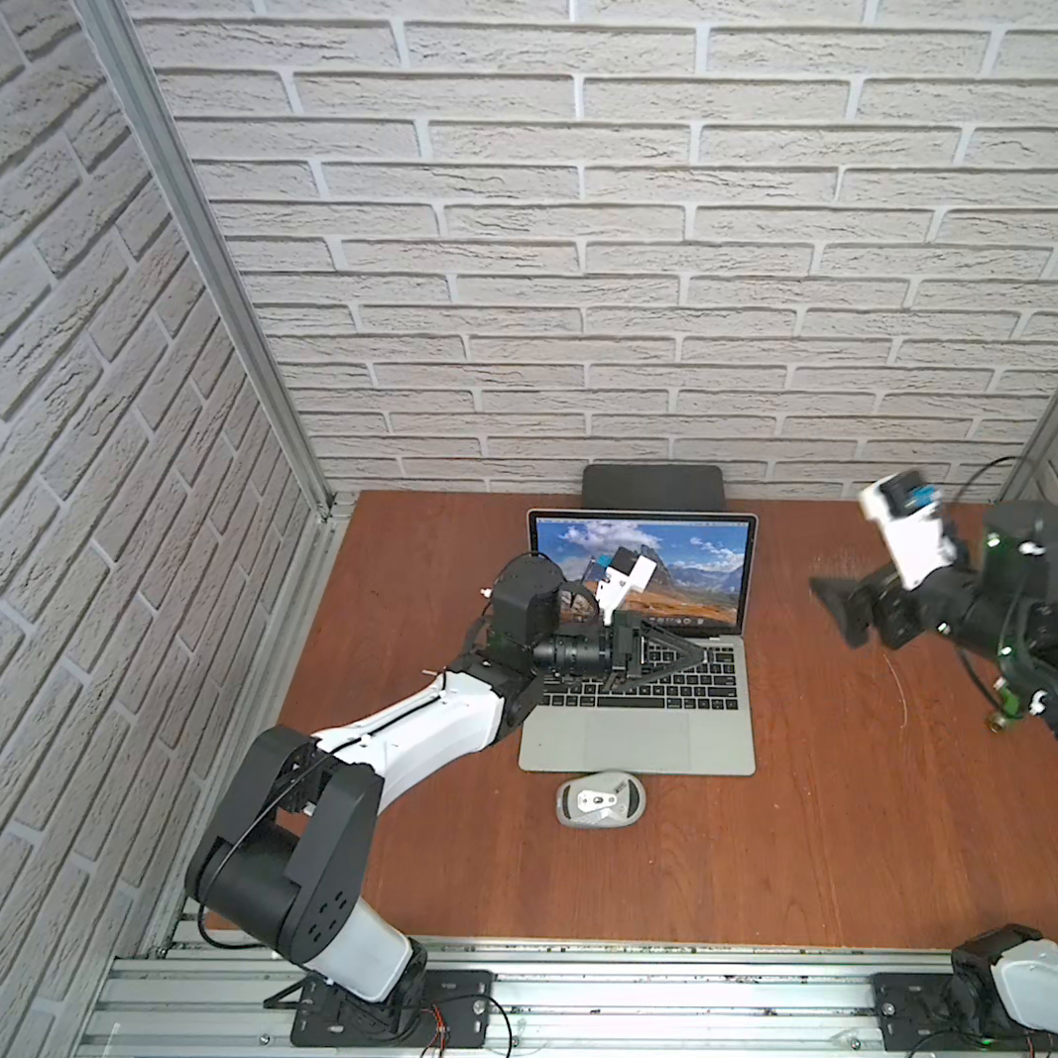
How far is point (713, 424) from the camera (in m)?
1.150
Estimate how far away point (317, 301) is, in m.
0.990
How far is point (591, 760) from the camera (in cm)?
92.7
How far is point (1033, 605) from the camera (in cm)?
49.4
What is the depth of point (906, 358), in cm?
106.1
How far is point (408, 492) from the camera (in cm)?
125.2
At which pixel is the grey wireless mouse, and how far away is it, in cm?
(609, 798), 86.3 cm
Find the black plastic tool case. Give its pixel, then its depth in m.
(606, 488), 1.186 m
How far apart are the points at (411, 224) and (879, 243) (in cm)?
59.7
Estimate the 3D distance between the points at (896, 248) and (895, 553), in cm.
54.0
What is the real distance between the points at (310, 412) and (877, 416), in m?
0.893
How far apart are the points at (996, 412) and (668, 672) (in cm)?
75.1
